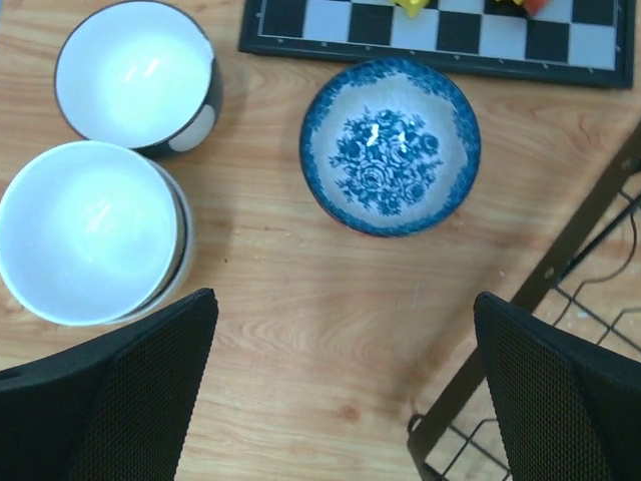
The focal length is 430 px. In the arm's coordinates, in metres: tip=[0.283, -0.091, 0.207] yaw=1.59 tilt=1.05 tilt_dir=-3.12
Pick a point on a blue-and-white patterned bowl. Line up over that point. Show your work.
Blue-and-white patterned bowl: at (391, 145)
Where the gripper would land: (347, 311)
Error right in the image ≈ 0.031 m
Error up in the image ≈ 0.125 m
Image right, in the arm's axes = (cos(yaw), sin(yaw)) = (cos(1.59), sin(1.59)) = (-0.019, 1.000)
Image up, in the arm's axes = (-sin(yaw), cos(yaw)) = (-1.000, -0.019)
Move = error right × image right + error up × image up = 0.031 × (-0.019, 1.000) + 0.125 × (-1.000, -0.019) = (-0.126, 0.029) m
Target = tip + move = (0.283, -0.091) + (-0.126, 0.029) = (0.157, -0.062) m
Length of the move = √((-0.126)² + 0.029²) = 0.129 m
Lined up already (within 0.02 m)? 0.129 ≥ 0.02, so no
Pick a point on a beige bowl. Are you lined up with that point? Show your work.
Beige bowl: at (88, 230)
Where the gripper would land: (347, 311)
Error right in the image ≈ -0.187 m
Error up in the image ≈ 0.053 m
Image right, in the arm's axes = (cos(yaw), sin(yaw)) = (cos(1.59), sin(1.59)) = (-0.019, 1.000)
Image up, in the arm's axes = (-sin(yaw), cos(yaw)) = (-1.000, -0.019)
Move = error right × image right + error up × image up = -0.187 × (-0.019, 1.000) + 0.053 × (-1.000, -0.019) = (-0.049, -0.188) m
Target = tip + move = (0.283, -0.091) + (-0.049, -0.188) = (0.234, -0.279) m
Length of the move = √((-0.049)² + (-0.188)²) = 0.194 m
Lined up (within 0.02 m)? 0.194 ≥ 0.02, so no
